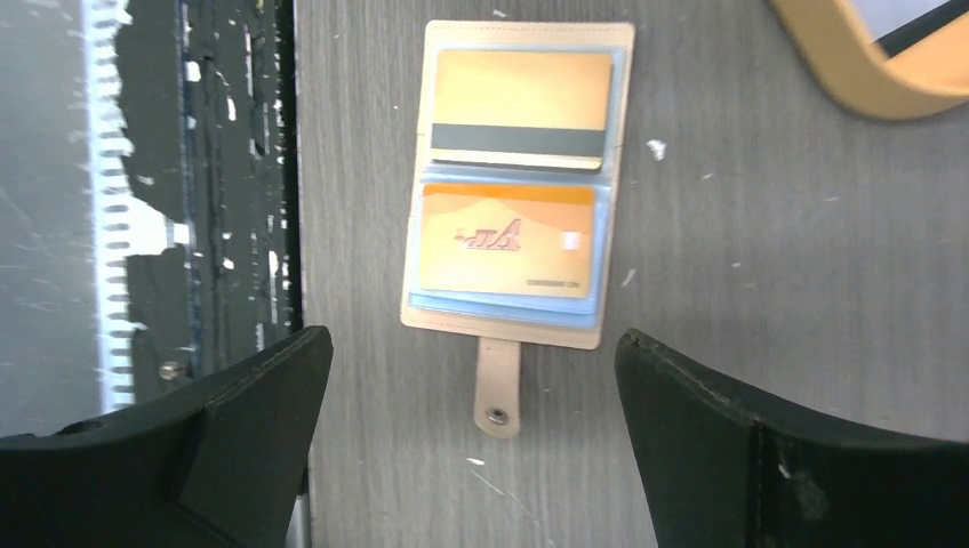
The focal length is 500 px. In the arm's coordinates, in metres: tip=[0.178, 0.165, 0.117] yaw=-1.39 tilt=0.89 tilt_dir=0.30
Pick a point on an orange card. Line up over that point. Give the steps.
Orange card: pixel (506, 233)
Going straight down, the gripper lands at: (499, 317)
Offset right in the picture ≈ 0.004 m
Offset up in the picture ≈ 0.042 m
Picture right, in the arm's axes = (cos(yaw), sin(yaw)) = (cos(-1.39), sin(-1.39)) = (0.180, -0.984)
Picture up, in the arm's axes = (-sin(yaw), cos(yaw)) = (0.984, 0.180)
Move = offset right × picture right + offset up × picture up = 0.004 × (0.180, -0.984) + 0.042 × (0.984, 0.180) = (0.042, 0.004) m
Target = tip + move = (0.178, 0.165) + (0.042, 0.004) = (0.220, 0.169) m
Length of the move = √(0.042² + 0.004²) = 0.042 m
Lined up already (within 0.02 m)? 0.042 ≥ 0.02, so no
